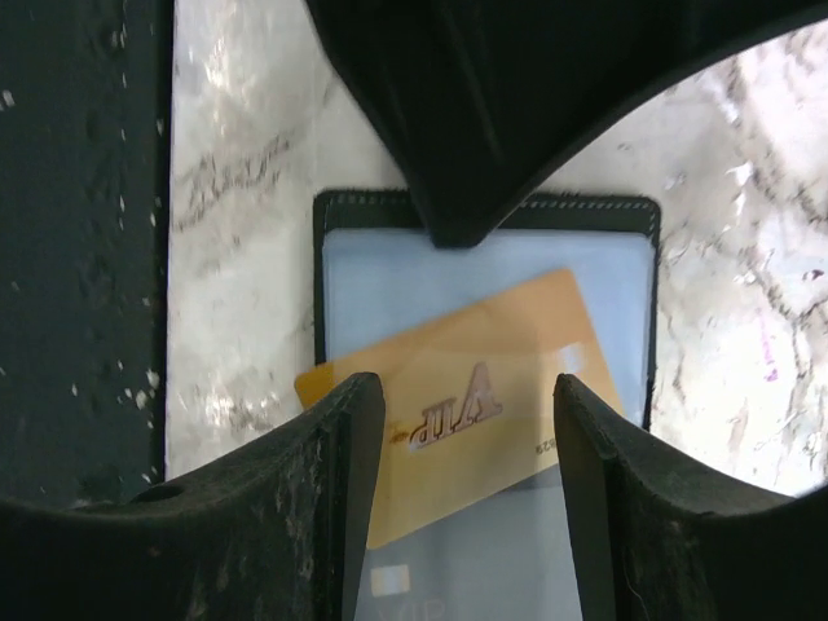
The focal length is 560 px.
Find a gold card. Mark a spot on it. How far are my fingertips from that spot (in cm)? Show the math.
Where the fingertips would meet: at (466, 385), depth ≈ 14.9 cm
Gold card: at (468, 368), depth ≈ 16.0 cm
Ahead = object depth − fingertip depth = 16.0 − 14.9 = 1.1 cm
Right of the fingertips ≈ 0.0 cm
Down from the fingertips ≈ -0.3 cm
Distance = √(ahead² + right² + down²) = √(1.1² + 0.0² + (-0.3)²) = 1.1 cm
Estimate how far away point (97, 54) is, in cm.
14.5
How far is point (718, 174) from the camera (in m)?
0.19
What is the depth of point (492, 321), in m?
0.16
